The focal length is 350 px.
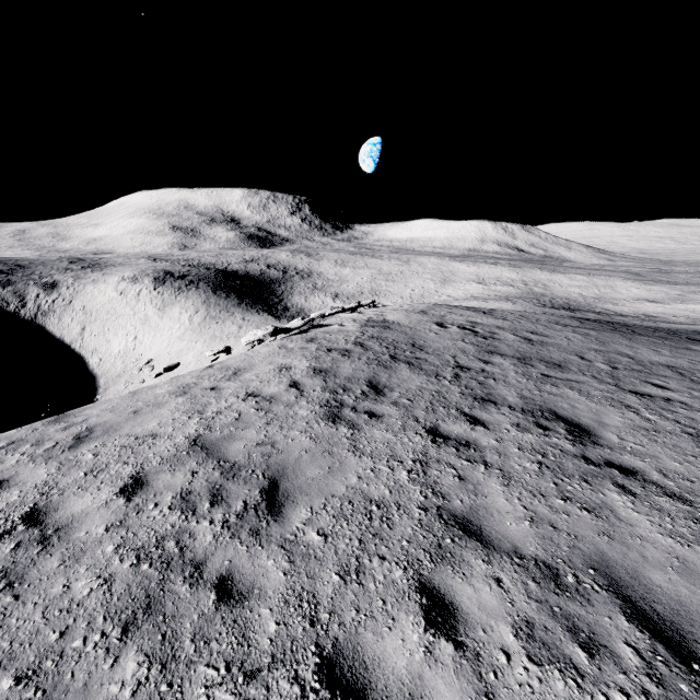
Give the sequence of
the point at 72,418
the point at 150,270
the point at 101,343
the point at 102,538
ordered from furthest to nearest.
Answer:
1. the point at 150,270
2. the point at 101,343
3. the point at 72,418
4. the point at 102,538

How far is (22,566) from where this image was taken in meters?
3.59

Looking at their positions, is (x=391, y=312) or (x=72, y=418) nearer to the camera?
(x=72, y=418)

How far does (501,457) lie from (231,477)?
4216 millimetres

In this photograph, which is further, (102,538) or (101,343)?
(101,343)

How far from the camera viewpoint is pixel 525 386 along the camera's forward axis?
28.5ft

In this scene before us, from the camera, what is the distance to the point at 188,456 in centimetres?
549

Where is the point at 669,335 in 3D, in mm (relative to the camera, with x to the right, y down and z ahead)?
(14468, -668, 15828)

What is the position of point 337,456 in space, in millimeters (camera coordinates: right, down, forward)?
(-201, 1704, 5594)

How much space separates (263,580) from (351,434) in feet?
9.82

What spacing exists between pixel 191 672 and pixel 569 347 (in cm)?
1340

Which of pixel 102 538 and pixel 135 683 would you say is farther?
pixel 102 538

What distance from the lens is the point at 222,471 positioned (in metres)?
5.15

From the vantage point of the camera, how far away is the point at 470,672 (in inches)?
110

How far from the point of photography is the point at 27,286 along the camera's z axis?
66.8m

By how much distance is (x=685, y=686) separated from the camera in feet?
8.93

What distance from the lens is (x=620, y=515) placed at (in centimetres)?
450

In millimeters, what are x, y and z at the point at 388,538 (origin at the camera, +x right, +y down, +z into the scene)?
(449, 2184, 4051)

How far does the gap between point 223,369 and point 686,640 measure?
10216 mm

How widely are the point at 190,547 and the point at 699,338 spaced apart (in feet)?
68.5

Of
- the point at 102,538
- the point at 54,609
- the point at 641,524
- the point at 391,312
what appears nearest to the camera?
the point at 54,609

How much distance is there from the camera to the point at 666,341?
45.4 feet

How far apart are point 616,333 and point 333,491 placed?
15.9m
